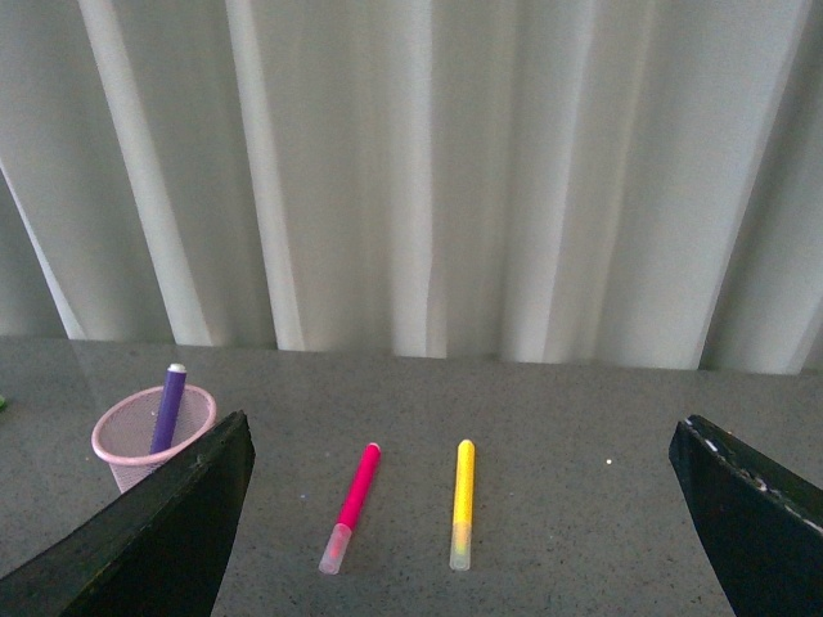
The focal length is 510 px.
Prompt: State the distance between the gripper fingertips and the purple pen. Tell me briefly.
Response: approx 330 mm

